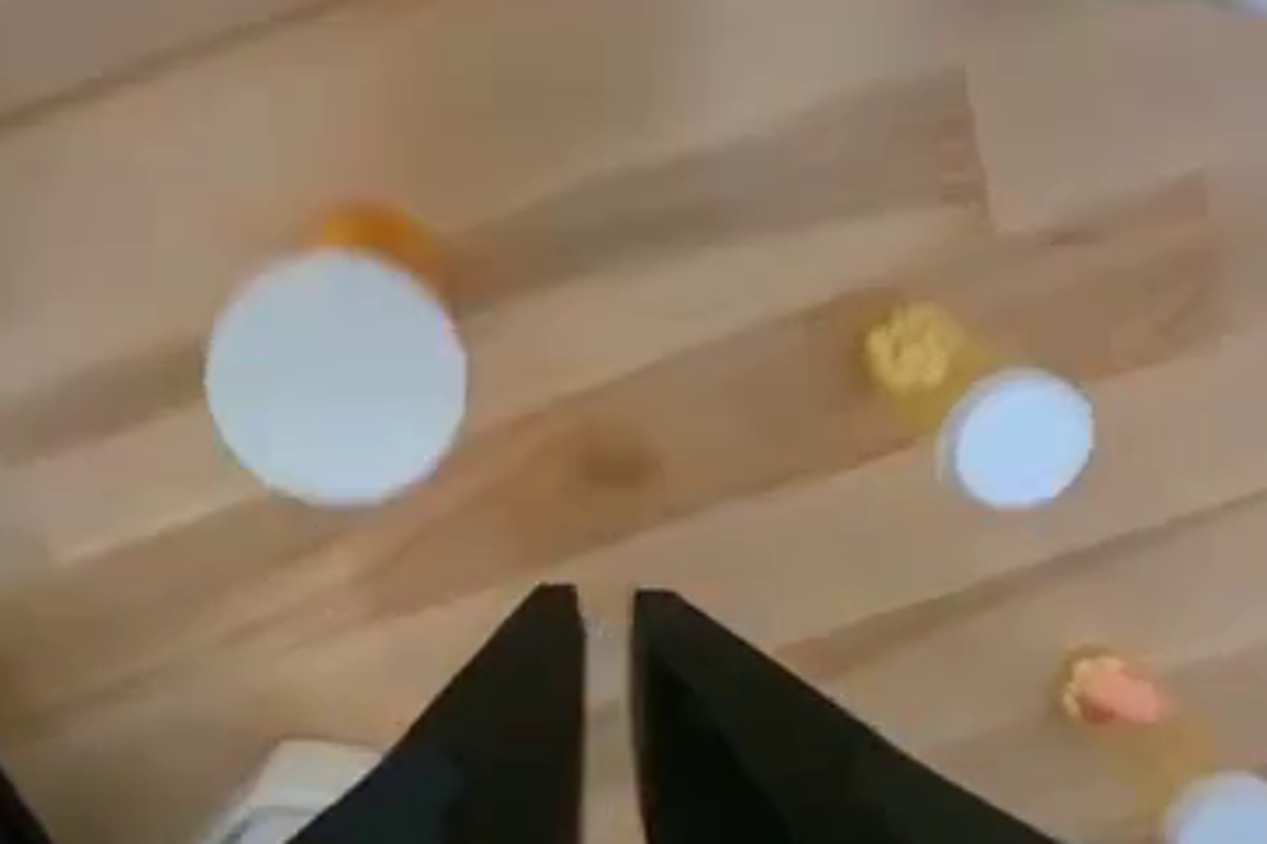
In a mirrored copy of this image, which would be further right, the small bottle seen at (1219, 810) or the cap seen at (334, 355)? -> the cap
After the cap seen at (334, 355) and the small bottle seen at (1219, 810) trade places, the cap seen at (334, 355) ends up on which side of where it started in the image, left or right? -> right
